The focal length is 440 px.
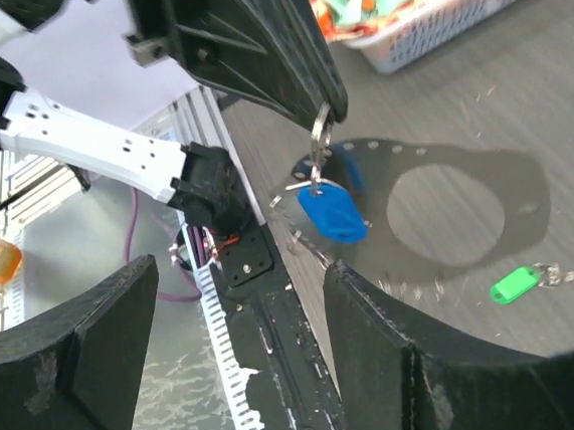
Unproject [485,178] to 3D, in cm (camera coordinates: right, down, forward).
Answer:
(22.8, -4.2, 52.5)

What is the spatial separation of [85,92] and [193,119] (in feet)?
0.627

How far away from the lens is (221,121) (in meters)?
0.740

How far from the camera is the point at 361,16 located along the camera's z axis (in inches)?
21.18

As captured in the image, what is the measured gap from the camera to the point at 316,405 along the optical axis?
1.575 feet

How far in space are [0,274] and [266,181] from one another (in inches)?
20.49

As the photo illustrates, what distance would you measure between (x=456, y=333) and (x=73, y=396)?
74 mm

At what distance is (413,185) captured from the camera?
1.818ft

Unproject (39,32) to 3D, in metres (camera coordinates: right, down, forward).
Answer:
(-0.371, -0.274, 0.618)

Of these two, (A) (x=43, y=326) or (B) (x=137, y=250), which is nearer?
(A) (x=43, y=326)

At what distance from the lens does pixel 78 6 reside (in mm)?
614

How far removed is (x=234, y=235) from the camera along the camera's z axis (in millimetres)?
609

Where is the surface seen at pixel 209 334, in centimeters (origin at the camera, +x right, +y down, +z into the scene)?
(-10.3, 15.7, 56.6)

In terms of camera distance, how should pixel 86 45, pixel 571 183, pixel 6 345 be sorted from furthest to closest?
pixel 86 45, pixel 571 183, pixel 6 345

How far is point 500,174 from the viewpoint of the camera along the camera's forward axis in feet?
1.708

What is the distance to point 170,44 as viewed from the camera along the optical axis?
0.644ft

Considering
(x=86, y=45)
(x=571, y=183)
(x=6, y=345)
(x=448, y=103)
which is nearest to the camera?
(x=6, y=345)

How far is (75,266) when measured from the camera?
72.1cm

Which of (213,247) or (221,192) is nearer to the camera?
(221,192)

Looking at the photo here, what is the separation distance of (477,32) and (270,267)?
43.0 centimetres

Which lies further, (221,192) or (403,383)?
(221,192)

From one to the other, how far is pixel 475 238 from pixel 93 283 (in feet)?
1.849
